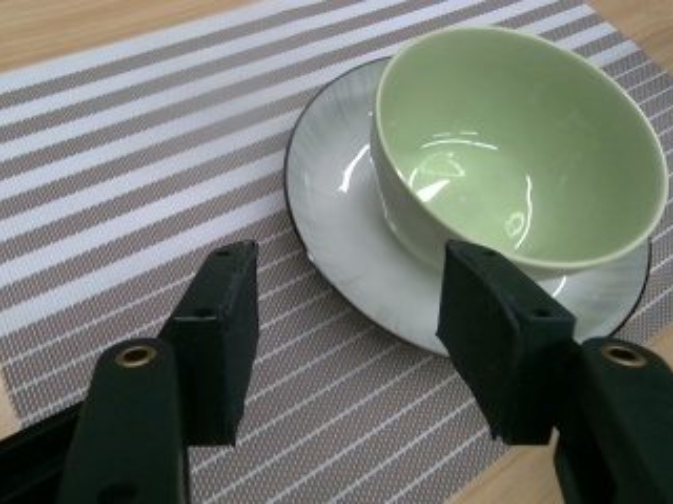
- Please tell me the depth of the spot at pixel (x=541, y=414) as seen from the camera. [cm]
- 7.7 cm from the camera.
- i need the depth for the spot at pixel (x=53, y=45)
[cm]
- Roughly 26.0 cm.
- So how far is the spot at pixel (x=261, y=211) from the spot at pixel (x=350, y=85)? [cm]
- Best guess: 8.4 cm.
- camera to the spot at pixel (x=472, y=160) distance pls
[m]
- The depth is 0.249 m.
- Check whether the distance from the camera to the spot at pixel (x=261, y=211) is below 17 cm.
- no
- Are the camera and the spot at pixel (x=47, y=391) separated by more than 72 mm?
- yes
